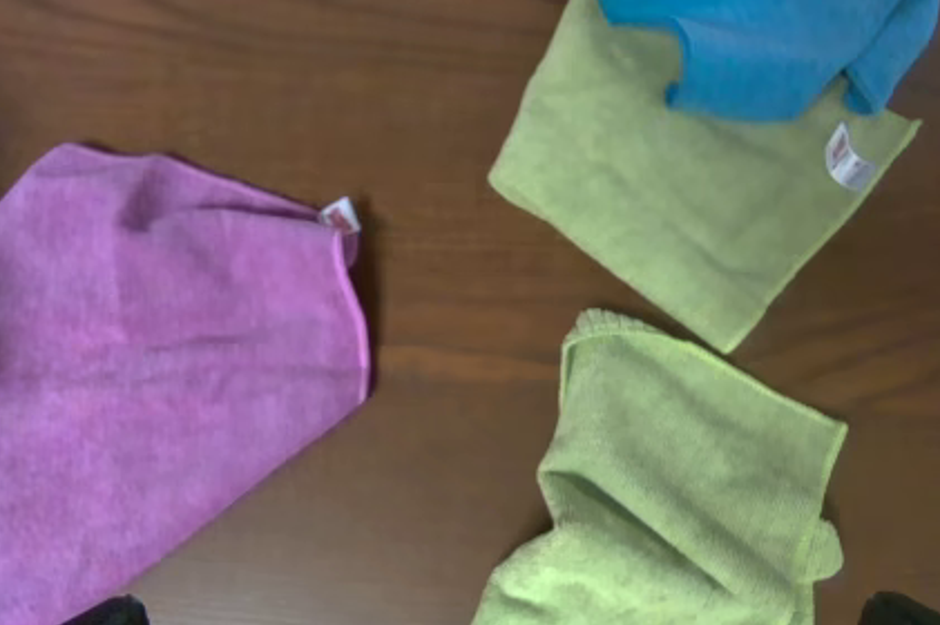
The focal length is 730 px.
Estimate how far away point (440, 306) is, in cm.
41.4
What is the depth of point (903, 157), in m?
0.42
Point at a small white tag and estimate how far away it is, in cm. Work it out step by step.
Location: (849, 168)
Opposite edges: (830, 138), (863, 186)
Size in the image = √((863 − 830)² + (186 − 138)²) = 58 px
Actual size ≈ 3.4 cm
Distance = focal length × actual size / size in the image = 730 × 3.4 / 58 = 42.8 cm
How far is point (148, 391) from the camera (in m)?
0.40
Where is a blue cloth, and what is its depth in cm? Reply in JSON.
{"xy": [771, 39], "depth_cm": 38.1}
